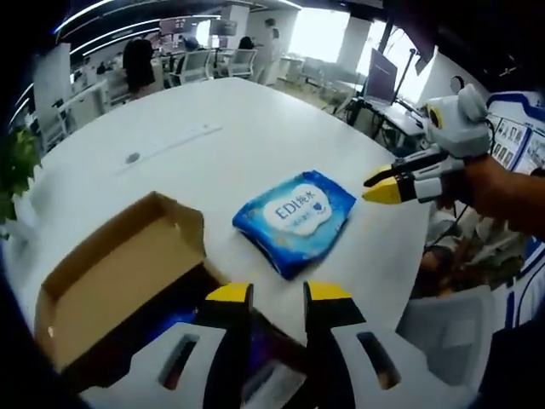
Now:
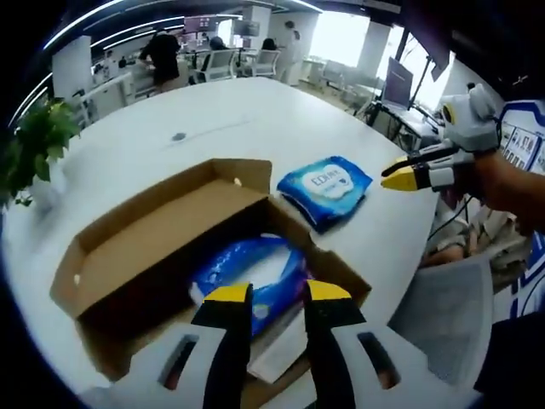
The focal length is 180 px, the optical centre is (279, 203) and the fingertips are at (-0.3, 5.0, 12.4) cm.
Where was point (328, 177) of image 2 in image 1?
[298, 205]
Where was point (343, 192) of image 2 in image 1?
[318, 224]
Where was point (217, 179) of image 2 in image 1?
[162, 217]
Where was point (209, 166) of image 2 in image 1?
[152, 201]
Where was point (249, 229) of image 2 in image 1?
[190, 297]
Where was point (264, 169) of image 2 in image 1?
[197, 221]
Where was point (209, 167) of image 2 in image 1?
[153, 202]
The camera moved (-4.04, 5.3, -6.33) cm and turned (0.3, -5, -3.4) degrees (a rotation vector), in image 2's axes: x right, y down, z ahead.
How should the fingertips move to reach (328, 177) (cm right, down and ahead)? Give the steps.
In image 1: (298, 205)
Lens distortion: small
Without the rotation = (298, 205) rotated by (-0.3, 5, 3.4) degrees = (314, 208)
Parallax in y = 208 − 177 = 31 px
Pixels from centre = 208 − 203 = 5 px
Depth = (focal length × move down − pixels from centre × move ahead) / parallax = (180 × 5.3 − 5 × (-6.33)) / 31 = (954 − (-31.65)) / 31 = 985.65 / 31 = 31.8 cm
Right of the camera ≈ 9.0 cm
Down from the camera ≈ -4.6 cm
Offset = (right, down, depth) − fingertips = (9.0, -4.6, 31.8) − (-0.3, 5.0, 12.4) = (9.3, -9.6, 19.4) cm
Between the fingers? no
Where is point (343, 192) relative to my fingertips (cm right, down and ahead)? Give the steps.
In image 1: (318, 224)
Lens distortion: small
Without the rotation = (318, 224) rotated by (-0.3, 5, 3.4) degrees = (333, 228)
Parallax in y = 228 − 192 = 36 px
Pixels from centre = 228 − 203 = 25 px
Depth = (focal length × move down − pixels from centre × move ahead) / parallax = (180 × 5.3 − 25 × (-6.33)) / 36 = (954 − (-158.25)) / 36 = 1112.25 / 36 = 30.9 cm
Right of the camera ≈ 11.5 cm
Down from the camera ≈ -1.8 cm
Offset = (right, down, depth) − fingertips = (11.5, -1.8, 30.9) − (-0.3, 5.0, 12.4) = (11.8, -6.8, 18.5) cm
Between the fingers? no
